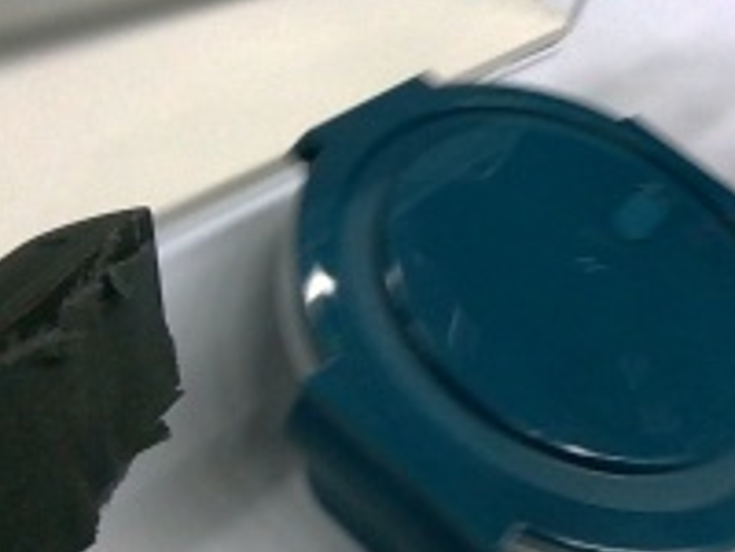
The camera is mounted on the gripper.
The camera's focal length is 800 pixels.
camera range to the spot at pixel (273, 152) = 27.6cm
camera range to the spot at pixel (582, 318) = 18.7cm
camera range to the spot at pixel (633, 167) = 22.9cm
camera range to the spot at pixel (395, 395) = 16.5cm
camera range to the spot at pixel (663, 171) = 23.2cm
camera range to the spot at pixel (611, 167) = 22.7cm
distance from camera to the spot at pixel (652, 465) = 16.9cm
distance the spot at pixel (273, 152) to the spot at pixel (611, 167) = 11.5cm
